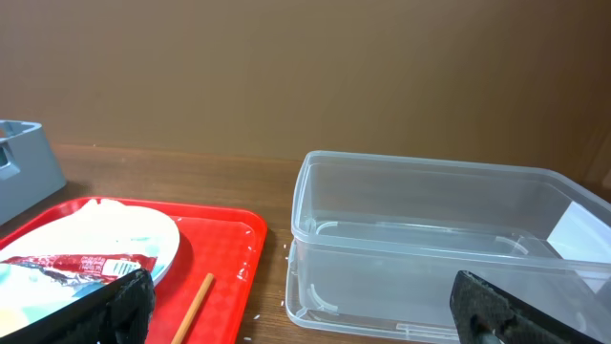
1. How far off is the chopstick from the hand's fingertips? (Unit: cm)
25.1
